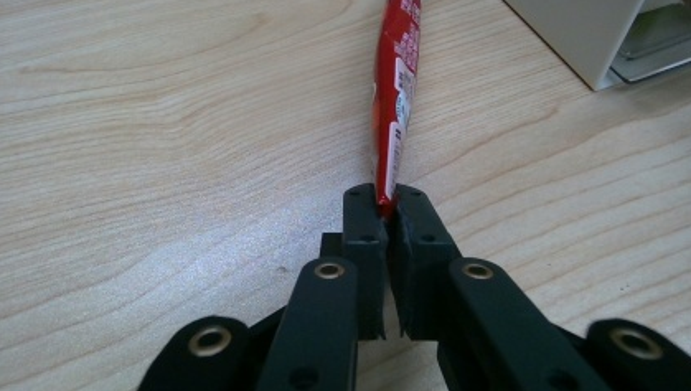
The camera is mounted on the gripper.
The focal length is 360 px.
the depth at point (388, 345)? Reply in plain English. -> From where the picture was taken, point (388, 345) is about 100 millimeters away.
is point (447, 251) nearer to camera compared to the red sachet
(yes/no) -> Yes
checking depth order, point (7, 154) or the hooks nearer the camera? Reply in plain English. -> This photo doesn't show any hooks.
